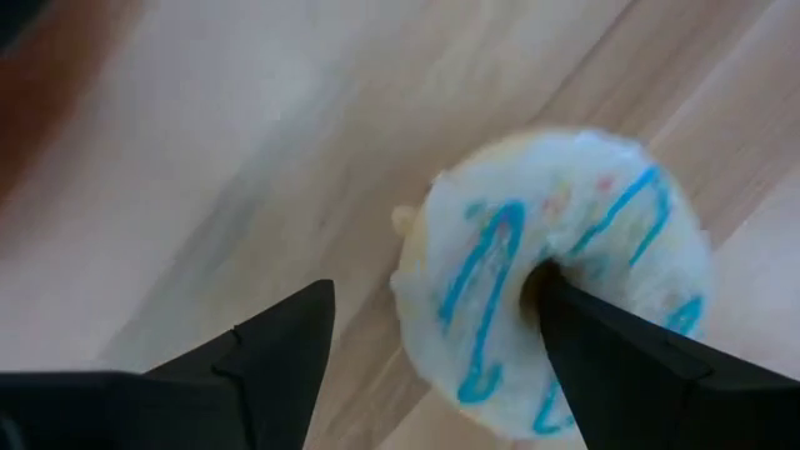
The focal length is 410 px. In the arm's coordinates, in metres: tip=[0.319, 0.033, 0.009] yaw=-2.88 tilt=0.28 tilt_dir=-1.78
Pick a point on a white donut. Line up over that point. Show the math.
White donut: at (563, 195)
Spot straight below the gripper: (440, 299)
Error right in the picture ≈ 0.029 m
Error up in the picture ≈ 0.027 m
Picture right, in the arm's axes = (cos(yaw), sin(yaw)) = (cos(-2.88), sin(-2.88)) = (-0.966, -0.259)
Picture up, in the arm's axes = (-sin(yaw), cos(yaw)) = (0.259, -0.966)
Move = error right · picture right + error up · picture up = 0.029 · (-0.966, -0.259) + 0.027 · (0.259, -0.966) = (-0.021, -0.034) m
Target = tip + move = (0.319, 0.033) + (-0.021, -0.034) = (0.298, -0.001) m
Distance to move = √((-0.021)² + (-0.034)²) = 0.040 m
Lined up to begin with (within 0.02 m)? 0.040 ≥ 0.02, so no
